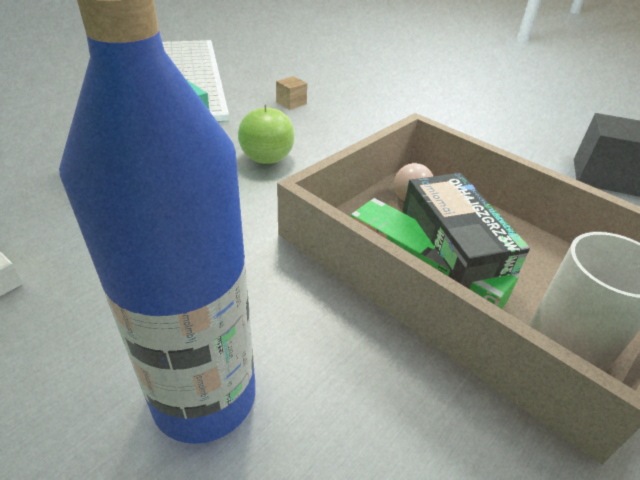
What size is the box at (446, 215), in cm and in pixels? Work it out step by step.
Actual size ≈ 14.0 cm
Edges: (413, 179), (501, 275)
Apparent size = √((501 − 413)² + (275 − 179)²) = 130 px
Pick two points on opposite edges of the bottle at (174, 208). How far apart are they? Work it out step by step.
Actual size ≈ 8.3 cm
Edges: (86, 243), (238, 184)
Apparent size = √((238 − 86)² + (243 − 184)²) = 163 px
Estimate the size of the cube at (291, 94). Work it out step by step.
Actual size ≈ 5.7 cm
Edges: (291, 76), (291, 108)
Apparent size = 108 − 76 = 32 px
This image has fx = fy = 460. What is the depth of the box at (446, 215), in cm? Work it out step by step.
Distance = focal length × actual size ÷ apparent size = 460 × 14.0 ÷ 130 = 49.5 cm
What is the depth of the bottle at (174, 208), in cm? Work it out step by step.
Distance = focal length × actual size ÷ apparent size = 460 × 8.3 ÷ 163 = 23.4 cm
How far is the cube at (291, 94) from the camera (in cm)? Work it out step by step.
Distance = focal length × actual size ÷ apparent size = 460 × 5.7 ÷ 32 = 81.9 cm
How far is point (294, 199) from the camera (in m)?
0.50
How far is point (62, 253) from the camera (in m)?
0.52
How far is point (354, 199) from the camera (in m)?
0.61
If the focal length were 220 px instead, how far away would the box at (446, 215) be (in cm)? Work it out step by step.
Distance = focal length × actual size ÷ apparent size = 220 × 14.0 ÷ 130 = 23.7 cm
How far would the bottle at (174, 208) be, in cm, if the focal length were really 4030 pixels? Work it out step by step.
Distance = focal length × actual size ÷ apparent size = 4030 × 8.3 ÷ 163 = 205.2 cm
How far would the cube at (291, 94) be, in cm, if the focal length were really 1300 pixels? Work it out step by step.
Distance = focal length × actual size ÷ apparent size = 1300 × 5.7 ÷ 32 = 231.6 cm
